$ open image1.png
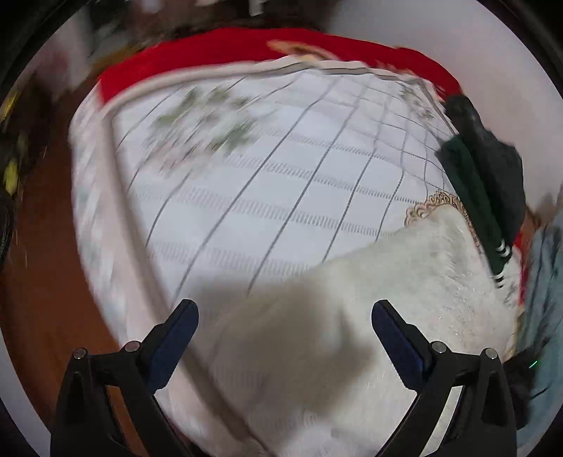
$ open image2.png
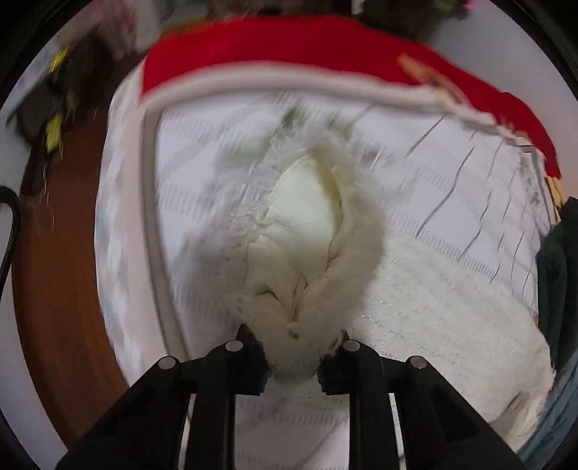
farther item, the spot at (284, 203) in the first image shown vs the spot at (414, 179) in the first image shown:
spot at (414, 179) in the first image shown
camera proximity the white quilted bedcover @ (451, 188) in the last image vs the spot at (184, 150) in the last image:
spot at (184, 150) in the last image
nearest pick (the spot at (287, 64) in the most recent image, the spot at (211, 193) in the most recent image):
spot at (211, 193) in the most recent image
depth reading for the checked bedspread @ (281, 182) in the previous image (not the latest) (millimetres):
239
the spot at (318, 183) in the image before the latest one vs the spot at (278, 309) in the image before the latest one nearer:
spot at (278, 309) in the image before the latest one
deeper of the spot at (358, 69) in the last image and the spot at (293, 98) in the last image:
spot at (358, 69) in the last image
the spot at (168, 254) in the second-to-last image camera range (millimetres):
192
